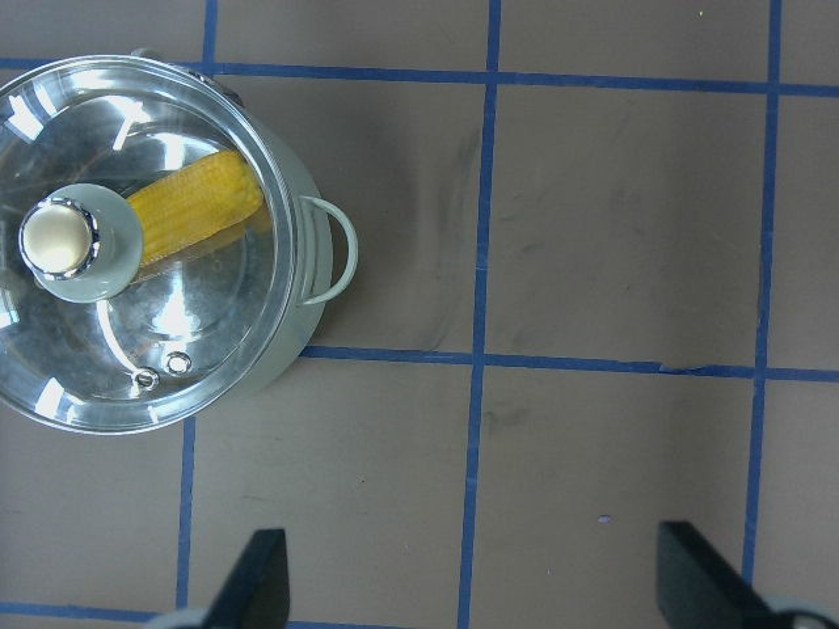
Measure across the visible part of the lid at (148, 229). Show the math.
Physical size ≈ 23.6 cm
Opposite edges: (148, 60), (148, 429)
Size in pixels = 429 - 60 = 369 px
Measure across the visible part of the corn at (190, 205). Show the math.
Physical size ≈ 5.2 cm
Opposite edges: (174, 171), (206, 238)
Size in pixels = √((206 - 174)² + (238 - 171)²) = 74 px
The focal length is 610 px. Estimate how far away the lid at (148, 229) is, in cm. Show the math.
Depth = focal length · physical size / size in pixels = 610 · 23.6 / 369 = 39.0 cm
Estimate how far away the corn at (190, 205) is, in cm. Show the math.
Depth = focal length · physical size / size in pixels = 610 · 5.2 / 74 = 42.9 cm
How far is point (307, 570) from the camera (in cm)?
51.5
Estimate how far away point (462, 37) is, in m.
0.506
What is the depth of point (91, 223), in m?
0.329
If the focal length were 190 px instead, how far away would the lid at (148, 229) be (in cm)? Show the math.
Depth = focal length · physical size / size in pixels = 190 · 23.6 / 369 = 12.2 cm
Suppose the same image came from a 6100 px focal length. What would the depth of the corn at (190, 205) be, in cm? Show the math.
Depth = focal length · physical size / size in pixels = 6100 · 5.2 / 74 = 428.6 cm
